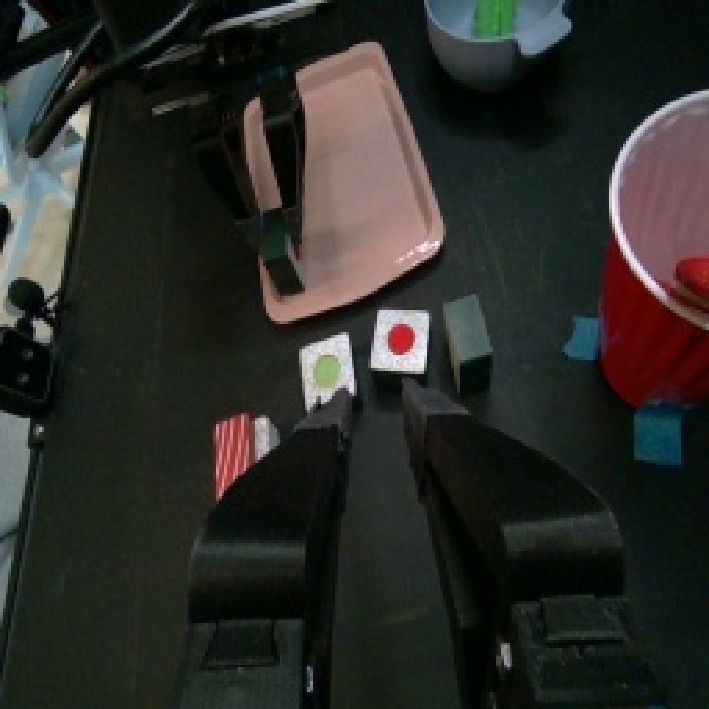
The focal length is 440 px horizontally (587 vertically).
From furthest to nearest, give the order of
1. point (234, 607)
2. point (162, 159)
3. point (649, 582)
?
point (162, 159) → point (649, 582) → point (234, 607)

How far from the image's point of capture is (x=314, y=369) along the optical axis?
291 mm

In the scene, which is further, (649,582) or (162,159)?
(162,159)

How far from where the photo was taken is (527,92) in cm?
36.9

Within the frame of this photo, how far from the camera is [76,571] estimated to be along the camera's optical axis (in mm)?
301

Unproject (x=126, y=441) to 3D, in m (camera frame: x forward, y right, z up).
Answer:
(0.330, -0.176, -0.051)

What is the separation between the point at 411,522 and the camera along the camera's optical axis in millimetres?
262

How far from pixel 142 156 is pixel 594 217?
0.432 meters

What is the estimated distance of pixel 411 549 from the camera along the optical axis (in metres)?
0.257

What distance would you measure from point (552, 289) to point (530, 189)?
7.0cm

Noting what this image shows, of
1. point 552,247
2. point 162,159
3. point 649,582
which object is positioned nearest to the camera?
point 649,582

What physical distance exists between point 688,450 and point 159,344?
1.216 feet

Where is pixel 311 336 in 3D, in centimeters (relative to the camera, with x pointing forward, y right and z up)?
(32.6, -3.4, 0.9)

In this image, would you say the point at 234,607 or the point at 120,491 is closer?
the point at 234,607

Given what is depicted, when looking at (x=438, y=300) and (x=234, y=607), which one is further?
(x=438, y=300)

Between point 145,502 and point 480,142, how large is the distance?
334 millimetres

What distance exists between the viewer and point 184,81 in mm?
228

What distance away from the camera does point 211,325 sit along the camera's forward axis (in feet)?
1.153

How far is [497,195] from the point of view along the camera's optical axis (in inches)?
13.25

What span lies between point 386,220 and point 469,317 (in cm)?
11.1

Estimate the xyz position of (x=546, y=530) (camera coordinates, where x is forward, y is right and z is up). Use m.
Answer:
(0.057, 0.025, -0.018)

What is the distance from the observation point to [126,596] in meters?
0.285

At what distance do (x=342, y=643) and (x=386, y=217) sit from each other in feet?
0.758
